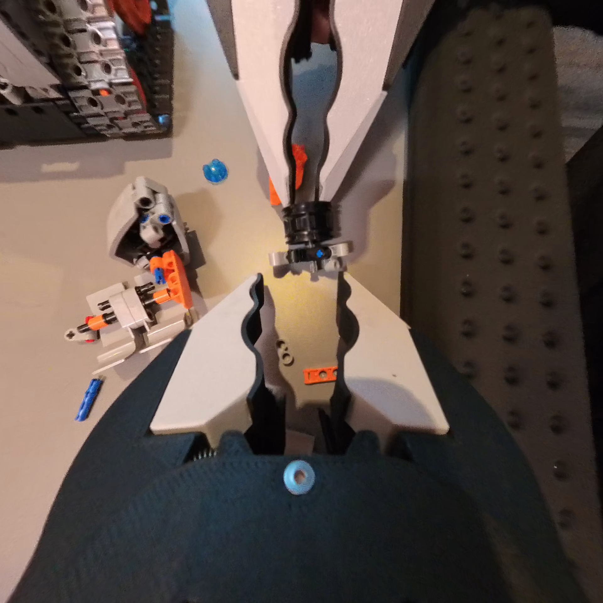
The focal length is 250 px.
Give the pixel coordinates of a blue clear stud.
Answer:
(215, 170)

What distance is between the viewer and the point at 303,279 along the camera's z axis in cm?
16.5

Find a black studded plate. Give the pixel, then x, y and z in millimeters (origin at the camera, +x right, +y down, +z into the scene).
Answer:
(489, 228), at (109, -42, 147)

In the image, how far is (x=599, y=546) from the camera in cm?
12.0

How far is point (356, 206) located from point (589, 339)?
15.6 cm

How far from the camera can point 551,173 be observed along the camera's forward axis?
0.154 m

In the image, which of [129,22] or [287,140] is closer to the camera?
[287,140]

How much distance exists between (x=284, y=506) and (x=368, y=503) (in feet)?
0.050

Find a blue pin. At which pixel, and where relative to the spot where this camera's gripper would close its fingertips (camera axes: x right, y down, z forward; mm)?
[88,398], offset (-125, 72, -3)

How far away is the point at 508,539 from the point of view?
43 millimetres

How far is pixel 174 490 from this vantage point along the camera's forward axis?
0.047 m

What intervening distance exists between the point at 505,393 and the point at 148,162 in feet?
0.868

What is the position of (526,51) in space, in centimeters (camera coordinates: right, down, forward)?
(15.0, -16.7, 16.8)

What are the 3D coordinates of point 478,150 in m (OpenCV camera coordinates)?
(0.109, -0.093, 0.155)

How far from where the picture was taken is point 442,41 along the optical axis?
0.558ft

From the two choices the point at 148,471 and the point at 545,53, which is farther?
the point at 545,53

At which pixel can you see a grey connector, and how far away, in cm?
[284, 350], 15.1 cm

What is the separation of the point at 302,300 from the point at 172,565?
132 millimetres

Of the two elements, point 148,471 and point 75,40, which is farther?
point 75,40

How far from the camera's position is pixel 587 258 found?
0.495 feet

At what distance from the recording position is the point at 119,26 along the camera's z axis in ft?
0.644

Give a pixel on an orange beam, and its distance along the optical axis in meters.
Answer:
(319, 375), 0.152 meters
